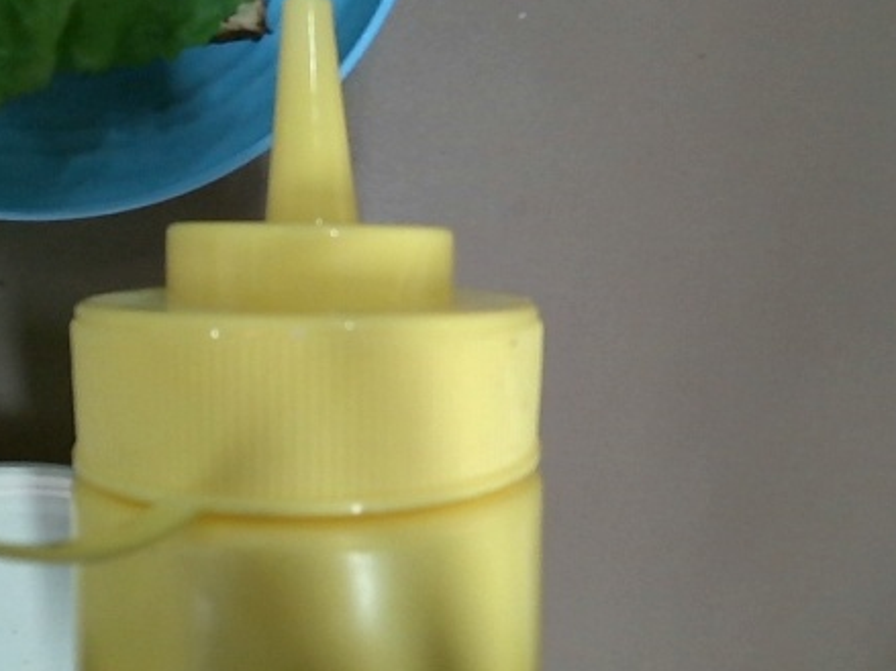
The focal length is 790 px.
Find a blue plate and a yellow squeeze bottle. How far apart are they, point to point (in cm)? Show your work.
Blue plate: pixel (127, 139), depth ≈ 20.8 cm
Yellow squeeze bottle: pixel (309, 661), depth ≈ 8.1 cm
Difference in the image plane ≈ 10.6 cm
Depth difference = 20.8 - 8.1 = 12.7 cm
Total distance = √(difference in the image plane² + depth difference²) = √(10.6² + 12.7²) = 16.5 cm
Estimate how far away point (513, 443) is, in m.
0.093
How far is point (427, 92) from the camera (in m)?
0.237
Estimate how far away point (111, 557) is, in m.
0.083
